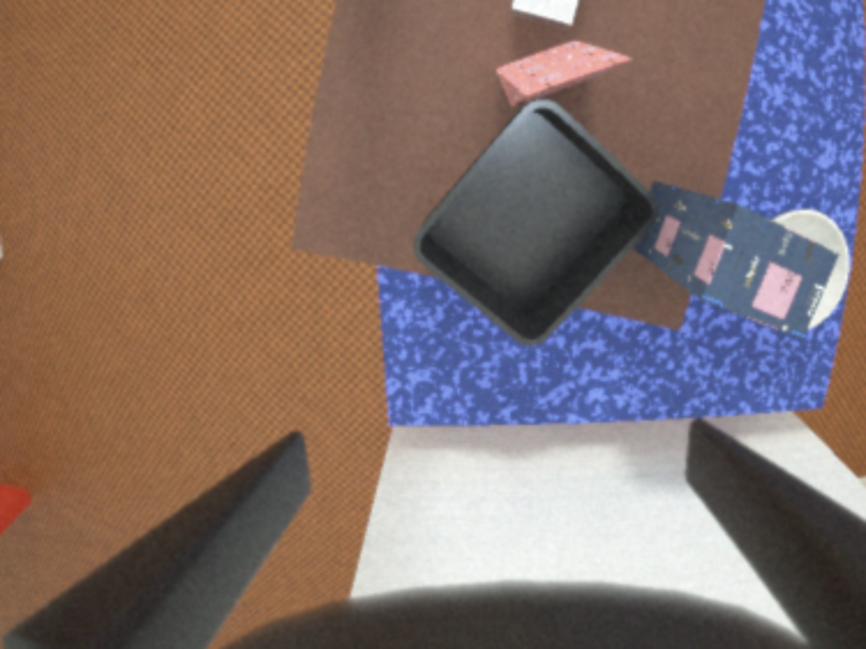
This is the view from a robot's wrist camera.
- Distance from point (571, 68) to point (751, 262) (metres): 0.191
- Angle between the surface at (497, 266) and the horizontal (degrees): 0
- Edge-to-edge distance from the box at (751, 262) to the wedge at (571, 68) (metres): 0.116
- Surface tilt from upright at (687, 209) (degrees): 0
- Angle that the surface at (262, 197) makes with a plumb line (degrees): 90
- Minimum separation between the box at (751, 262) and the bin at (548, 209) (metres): 0.015
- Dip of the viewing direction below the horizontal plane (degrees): 70
